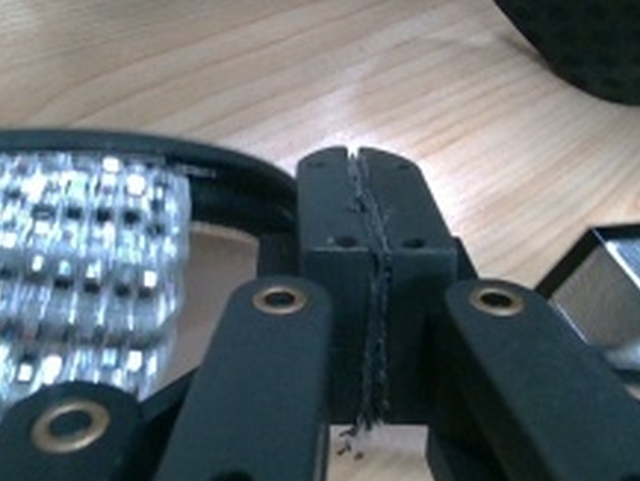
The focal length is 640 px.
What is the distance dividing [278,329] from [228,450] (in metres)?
0.019

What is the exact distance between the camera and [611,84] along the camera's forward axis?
256 mm

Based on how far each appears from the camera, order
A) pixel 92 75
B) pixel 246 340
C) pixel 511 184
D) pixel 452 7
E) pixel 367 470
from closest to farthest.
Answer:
pixel 246 340, pixel 367 470, pixel 92 75, pixel 511 184, pixel 452 7

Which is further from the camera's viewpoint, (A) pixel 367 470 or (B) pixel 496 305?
(A) pixel 367 470

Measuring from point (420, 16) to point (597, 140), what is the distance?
8.7 centimetres

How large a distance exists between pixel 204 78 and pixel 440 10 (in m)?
0.108

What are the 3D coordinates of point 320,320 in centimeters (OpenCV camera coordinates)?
(0.0, 0.9, 7.5)

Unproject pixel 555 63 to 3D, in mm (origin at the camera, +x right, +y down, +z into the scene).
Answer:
(96, -72, 257)

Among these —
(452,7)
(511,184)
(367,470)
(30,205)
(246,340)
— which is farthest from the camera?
(452,7)

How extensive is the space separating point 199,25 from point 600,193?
163 mm

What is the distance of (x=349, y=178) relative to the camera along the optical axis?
0.111 m

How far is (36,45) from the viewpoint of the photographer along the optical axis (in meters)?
0.199

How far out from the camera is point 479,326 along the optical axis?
0.074 meters

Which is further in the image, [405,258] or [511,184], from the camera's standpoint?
[511,184]

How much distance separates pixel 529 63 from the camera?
0.865 feet

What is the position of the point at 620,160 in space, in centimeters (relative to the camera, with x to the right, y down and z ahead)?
(12.1, -3.2, 25.8)

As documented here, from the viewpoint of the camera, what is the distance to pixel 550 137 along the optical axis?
0.251 meters

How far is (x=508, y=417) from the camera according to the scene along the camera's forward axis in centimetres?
6.2

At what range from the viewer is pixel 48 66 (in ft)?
0.650

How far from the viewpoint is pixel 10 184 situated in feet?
0.305
